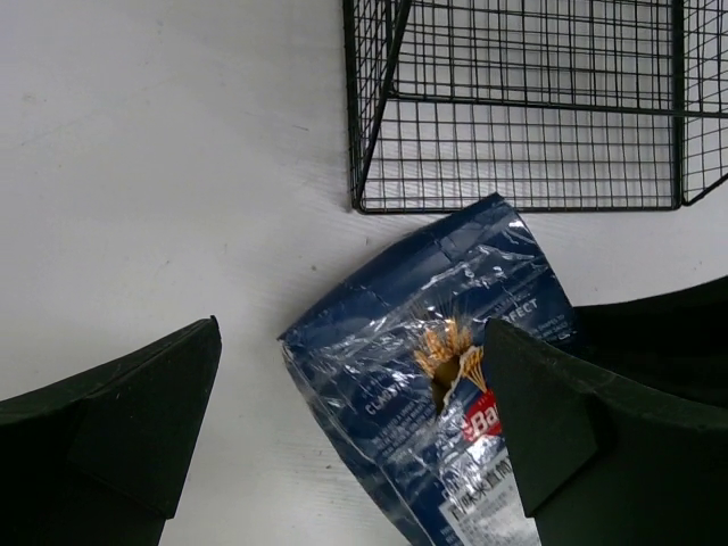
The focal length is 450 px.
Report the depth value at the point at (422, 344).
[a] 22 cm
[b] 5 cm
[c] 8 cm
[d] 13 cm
a

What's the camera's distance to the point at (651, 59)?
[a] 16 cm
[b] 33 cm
b

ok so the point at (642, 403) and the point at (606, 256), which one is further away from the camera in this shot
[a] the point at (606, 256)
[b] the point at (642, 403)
a

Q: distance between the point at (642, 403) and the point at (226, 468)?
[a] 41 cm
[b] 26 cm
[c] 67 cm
b

